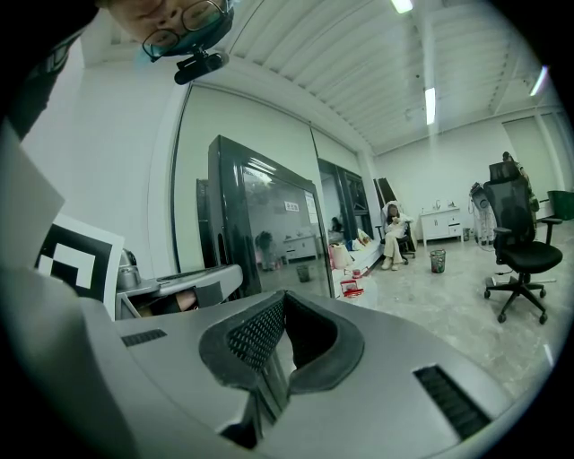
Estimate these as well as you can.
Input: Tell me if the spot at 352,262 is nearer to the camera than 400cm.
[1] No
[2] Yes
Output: [2]
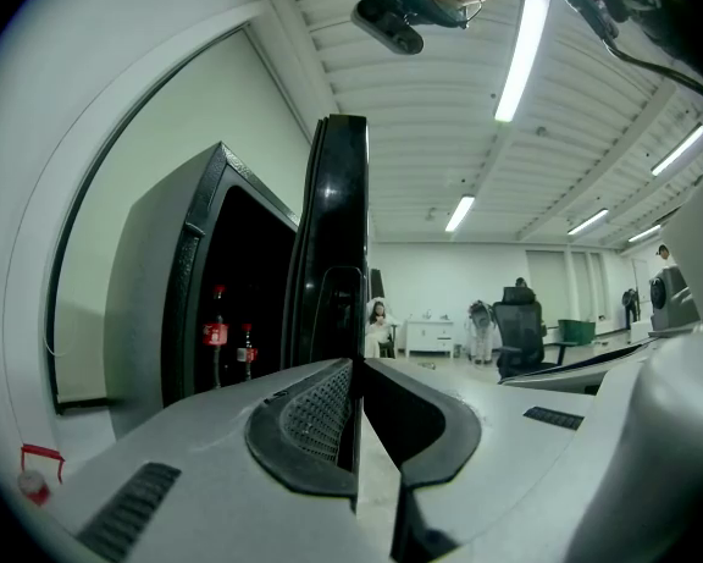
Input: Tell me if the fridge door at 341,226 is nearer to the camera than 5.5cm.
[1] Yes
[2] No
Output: [2]
